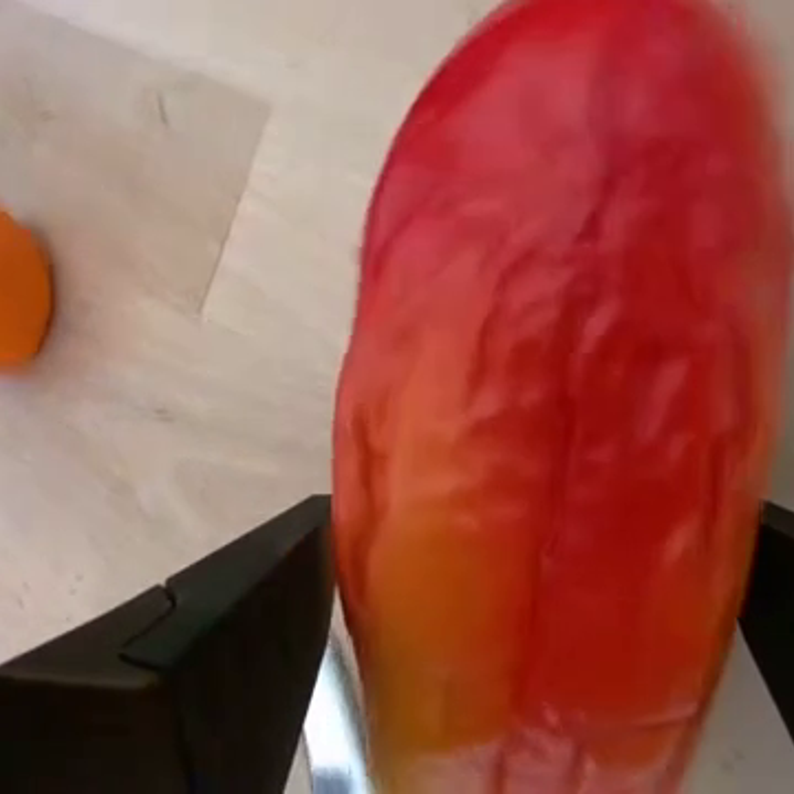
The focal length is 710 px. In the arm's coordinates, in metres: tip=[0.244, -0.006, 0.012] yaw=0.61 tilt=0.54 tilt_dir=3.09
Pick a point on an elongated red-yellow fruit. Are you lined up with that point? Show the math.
Elongated red-yellow fruit: pixel (565, 367)
Where the gripper would land: (527, 520)
Offset right in the image ≈ 0.017 m
Offset up in the image ≈ 0.023 m
Image right, in the arm's axes = (cos(yaw), sin(yaw)) = (cos(0.61), sin(0.61)) = (0.820, 0.573)
Image up, in the arm's axes = (-sin(yaw), cos(yaw)) = (-0.573, 0.820)
Move = offset right × image right + offset up × image up = 0.017 × (0.820, 0.573) + 0.023 × (-0.573, 0.820) = (0.001, 0.029) m
New position = tip + move = (0.244, -0.006) + (0.001, 0.029) = (0.245, 0.023) m
Distance to move = √(0.001² + 0.029²) = 0.029 m
Lined up (within 0.02 m)? 0.029 ≥ 0.02, so no
